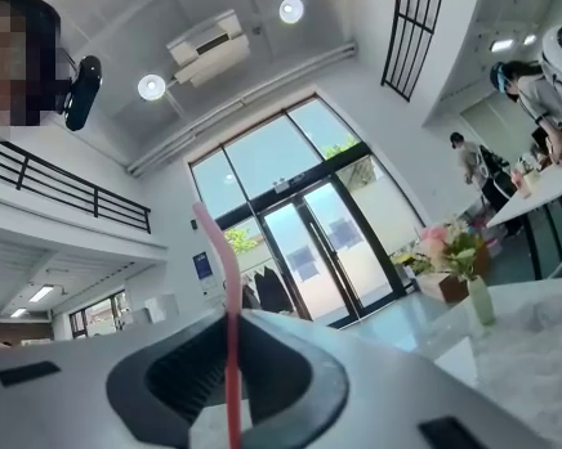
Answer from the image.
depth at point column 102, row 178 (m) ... 2.70
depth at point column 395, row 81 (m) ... 3.39
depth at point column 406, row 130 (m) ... 3.37
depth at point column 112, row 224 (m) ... 2.34
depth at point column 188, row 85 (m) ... 3.44
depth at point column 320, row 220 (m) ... 3.50
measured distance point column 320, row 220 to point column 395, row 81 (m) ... 3.40
